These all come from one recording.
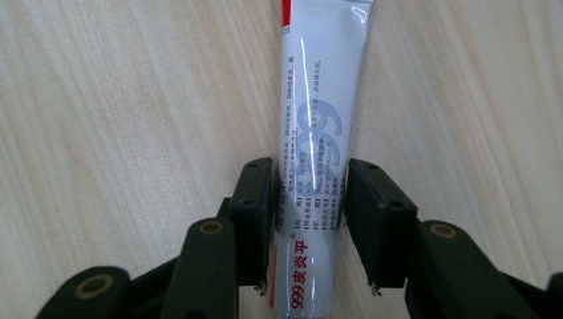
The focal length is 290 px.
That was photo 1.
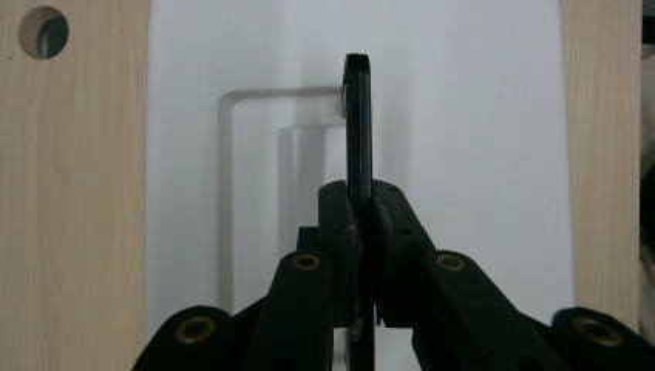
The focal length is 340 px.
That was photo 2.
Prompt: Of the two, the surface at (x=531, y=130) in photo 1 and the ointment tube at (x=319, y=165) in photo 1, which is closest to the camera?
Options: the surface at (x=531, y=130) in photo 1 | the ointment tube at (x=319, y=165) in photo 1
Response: the ointment tube at (x=319, y=165) in photo 1

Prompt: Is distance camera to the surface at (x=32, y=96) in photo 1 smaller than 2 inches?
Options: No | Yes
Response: No

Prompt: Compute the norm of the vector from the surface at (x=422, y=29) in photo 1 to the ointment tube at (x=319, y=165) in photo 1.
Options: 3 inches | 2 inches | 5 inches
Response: 3 inches

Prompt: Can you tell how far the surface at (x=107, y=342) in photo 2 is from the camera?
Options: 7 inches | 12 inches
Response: 12 inches

